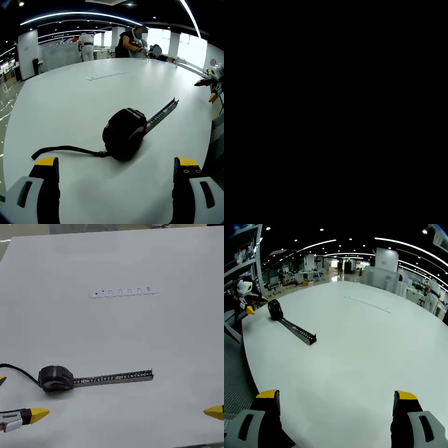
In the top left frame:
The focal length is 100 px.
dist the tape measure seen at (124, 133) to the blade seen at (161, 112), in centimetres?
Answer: Approx. 19 centimetres
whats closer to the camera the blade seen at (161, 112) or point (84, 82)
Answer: The blade seen at (161, 112)
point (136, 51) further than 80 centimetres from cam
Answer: Yep
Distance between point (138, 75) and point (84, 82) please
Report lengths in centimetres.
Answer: Approx. 35 centimetres
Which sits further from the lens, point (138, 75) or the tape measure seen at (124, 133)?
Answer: Point (138, 75)
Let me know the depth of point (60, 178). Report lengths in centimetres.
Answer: Approx. 14 centimetres
